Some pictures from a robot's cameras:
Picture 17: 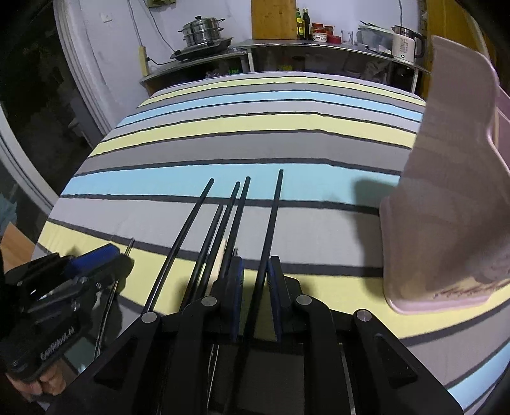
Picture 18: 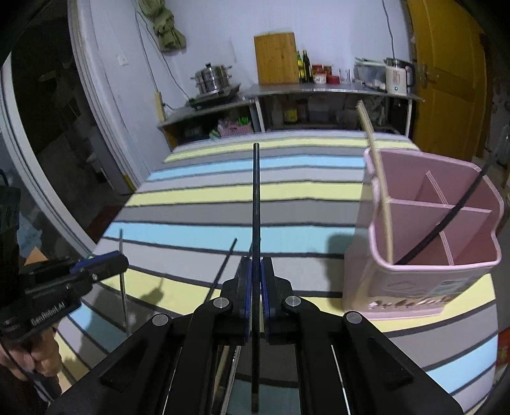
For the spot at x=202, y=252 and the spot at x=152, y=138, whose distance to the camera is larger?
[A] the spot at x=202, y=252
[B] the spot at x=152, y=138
[B]
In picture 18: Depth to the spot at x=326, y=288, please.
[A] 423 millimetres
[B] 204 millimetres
[B]
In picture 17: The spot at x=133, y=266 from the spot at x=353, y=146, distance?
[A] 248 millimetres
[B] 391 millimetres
[A]
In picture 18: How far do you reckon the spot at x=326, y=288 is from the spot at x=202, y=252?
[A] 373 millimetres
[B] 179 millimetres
[B]
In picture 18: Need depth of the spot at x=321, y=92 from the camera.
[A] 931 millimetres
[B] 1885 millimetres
[A]
